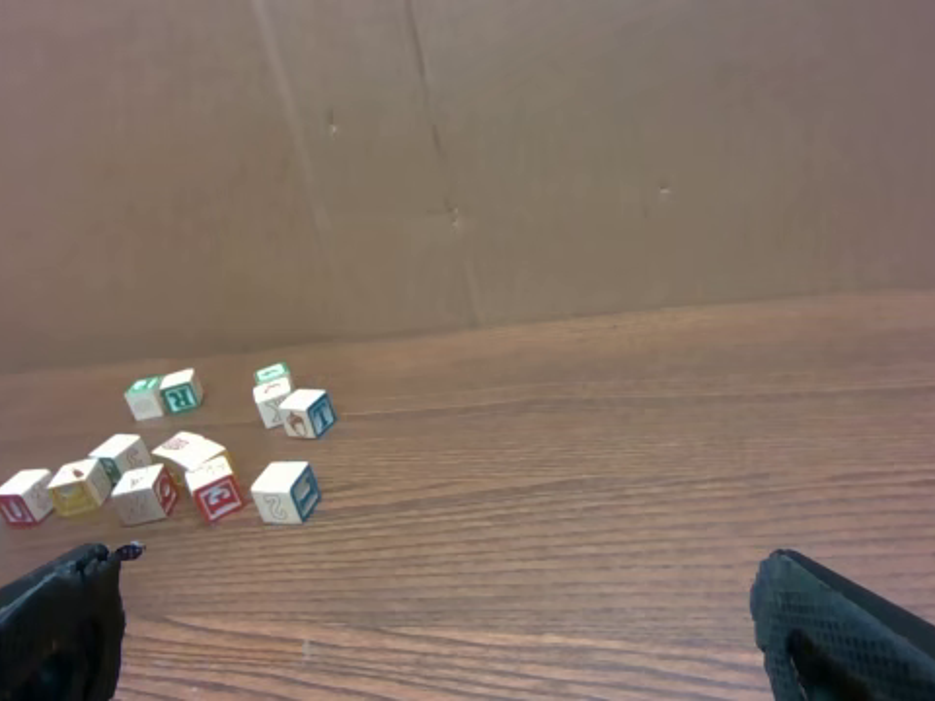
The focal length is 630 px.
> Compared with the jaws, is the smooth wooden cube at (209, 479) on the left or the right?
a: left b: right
a
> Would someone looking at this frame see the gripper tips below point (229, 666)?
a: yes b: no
b
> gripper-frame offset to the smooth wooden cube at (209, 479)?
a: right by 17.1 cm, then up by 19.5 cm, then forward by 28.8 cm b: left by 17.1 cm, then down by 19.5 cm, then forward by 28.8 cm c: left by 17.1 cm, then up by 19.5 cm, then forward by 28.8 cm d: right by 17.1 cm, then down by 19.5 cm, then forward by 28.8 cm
b
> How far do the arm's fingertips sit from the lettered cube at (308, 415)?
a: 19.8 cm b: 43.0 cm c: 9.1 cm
b
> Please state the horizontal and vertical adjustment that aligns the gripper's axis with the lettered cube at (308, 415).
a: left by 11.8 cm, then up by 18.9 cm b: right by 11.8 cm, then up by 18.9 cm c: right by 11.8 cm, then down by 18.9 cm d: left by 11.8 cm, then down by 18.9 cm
d
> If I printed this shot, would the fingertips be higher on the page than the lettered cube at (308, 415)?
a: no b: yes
a
